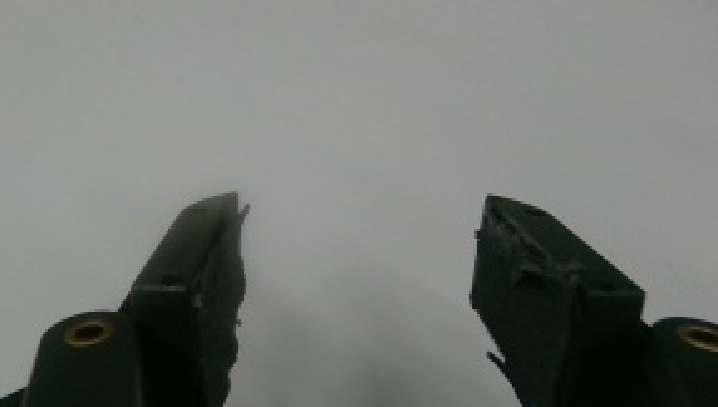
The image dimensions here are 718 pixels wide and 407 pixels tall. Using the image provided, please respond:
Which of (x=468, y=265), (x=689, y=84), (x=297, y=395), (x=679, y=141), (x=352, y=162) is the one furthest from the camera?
(x=689, y=84)

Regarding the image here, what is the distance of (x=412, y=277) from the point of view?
0.187 metres

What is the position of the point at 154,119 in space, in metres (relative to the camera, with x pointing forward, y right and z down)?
(0.216, -0.084, -0.034)

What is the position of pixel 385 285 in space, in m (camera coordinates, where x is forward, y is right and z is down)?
(0.183, 0.008, 0.027)

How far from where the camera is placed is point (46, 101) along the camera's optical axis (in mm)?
214

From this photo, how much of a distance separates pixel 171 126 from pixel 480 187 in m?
0.125

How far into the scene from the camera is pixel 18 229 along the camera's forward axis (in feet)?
0.574

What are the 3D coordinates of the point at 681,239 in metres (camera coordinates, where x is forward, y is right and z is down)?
(0.214, 0.119, 0.014)

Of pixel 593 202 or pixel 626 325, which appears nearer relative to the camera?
pixel 626 325

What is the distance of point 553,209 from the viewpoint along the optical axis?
0.215m

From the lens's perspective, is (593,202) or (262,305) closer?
(262,305)

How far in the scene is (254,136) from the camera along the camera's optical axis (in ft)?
0.713

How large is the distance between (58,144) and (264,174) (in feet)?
0.265

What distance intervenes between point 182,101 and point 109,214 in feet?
0.208

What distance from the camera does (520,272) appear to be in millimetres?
85

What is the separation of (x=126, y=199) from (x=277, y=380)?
8.6 cm

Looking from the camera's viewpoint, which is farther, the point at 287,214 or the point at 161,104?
the point at 161,104

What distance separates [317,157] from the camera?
0.707ft

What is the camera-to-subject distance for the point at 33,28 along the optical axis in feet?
0.793

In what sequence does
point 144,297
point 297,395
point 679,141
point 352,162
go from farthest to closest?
point 679,141 → point 352,162 → point 297,395 → point 144,297

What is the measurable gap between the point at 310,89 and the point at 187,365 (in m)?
0.183

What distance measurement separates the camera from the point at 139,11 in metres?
0.260
